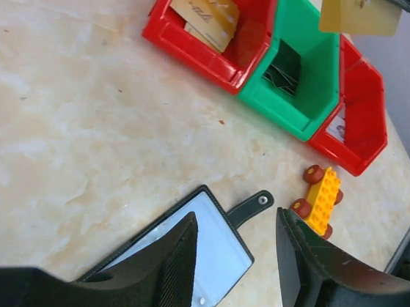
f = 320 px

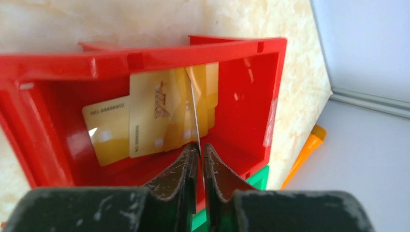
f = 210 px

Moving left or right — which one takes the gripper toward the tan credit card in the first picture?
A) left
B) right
B) right
